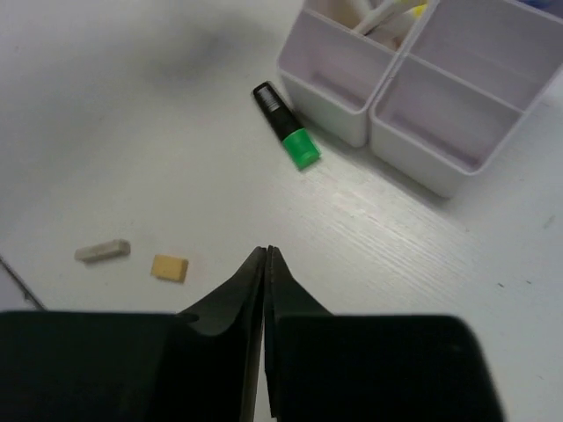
Distance of the box at <413, 79> from the lens? No need to be exact. Answer: 270 mm.
How far into the scene is the spot at <45, 195>, counting from the camera? No need to be exact. Answer: 411 mm.
Give the depth of the spot at <281, 25> relative to the camera. No need to be exact. Answer: 394 mm.
What's the straight distance from the spot at <45, 195> over to the box at <413, 79>? No need to be exact. Answer: 423 mm.
Is it the spot at <503, 326> or the spot at <80, 153> that's farther from the camera? Answer: The spot at <80, 153>.
how far away is the spot at <520, 273> from the camera in this shot
No need to be exact. Answer: 286 mm.
If you measured straight from the spot at <80, 153> to the spot at <176, 214> with a ruler, what would you get? No need to be exact. Answer: 159 mm.
How far back from the lens is the spot at <176, 214>? No need to be exact. Answer: 367 mm.
